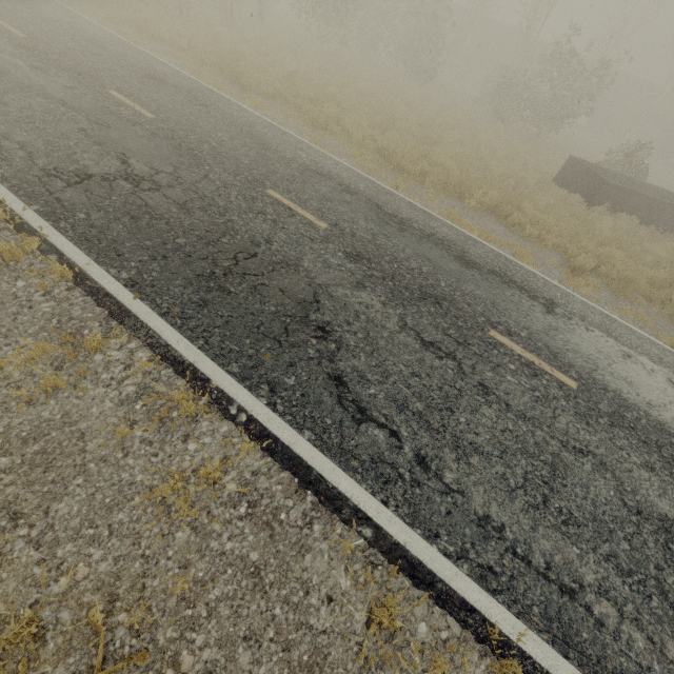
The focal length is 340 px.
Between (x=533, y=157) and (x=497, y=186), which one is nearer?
(x=497, y=186)

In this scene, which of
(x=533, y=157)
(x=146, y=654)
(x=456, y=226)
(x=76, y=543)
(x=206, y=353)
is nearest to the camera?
(x=146, y=654)

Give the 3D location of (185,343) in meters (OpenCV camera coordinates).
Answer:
(-1.75, 0.08, 3.91)

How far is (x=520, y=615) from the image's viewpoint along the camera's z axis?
296 cm

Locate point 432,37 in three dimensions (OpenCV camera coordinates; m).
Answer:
(6.29, -19.77, 22.23)

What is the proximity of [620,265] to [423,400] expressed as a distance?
917 centimetres

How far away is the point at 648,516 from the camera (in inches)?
156

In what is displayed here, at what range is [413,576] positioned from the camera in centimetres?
302

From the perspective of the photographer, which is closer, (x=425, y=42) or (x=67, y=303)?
(x=67, y=303)

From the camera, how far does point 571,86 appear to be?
66.4 feet

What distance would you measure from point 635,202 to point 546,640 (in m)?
16.9

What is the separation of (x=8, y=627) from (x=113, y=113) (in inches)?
343

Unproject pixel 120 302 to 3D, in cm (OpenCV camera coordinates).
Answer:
(-261, -41, 406)

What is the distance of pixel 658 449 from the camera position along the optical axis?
478cm

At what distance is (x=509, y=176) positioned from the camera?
14008mm

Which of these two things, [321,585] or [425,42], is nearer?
[321,585]

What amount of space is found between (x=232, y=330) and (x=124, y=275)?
62.9 inches

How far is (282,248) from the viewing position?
5559 millimetres

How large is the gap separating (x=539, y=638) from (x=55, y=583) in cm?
387

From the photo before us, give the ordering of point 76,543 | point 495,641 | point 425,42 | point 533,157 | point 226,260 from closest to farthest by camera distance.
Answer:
1. point 76,543
2. point 495,641
3. point 226,260
4. point 533,157
5. point 425,42

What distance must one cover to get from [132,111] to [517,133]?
77.2ft

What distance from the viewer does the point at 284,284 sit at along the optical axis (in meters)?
4.98

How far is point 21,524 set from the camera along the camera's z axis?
8.46 feet
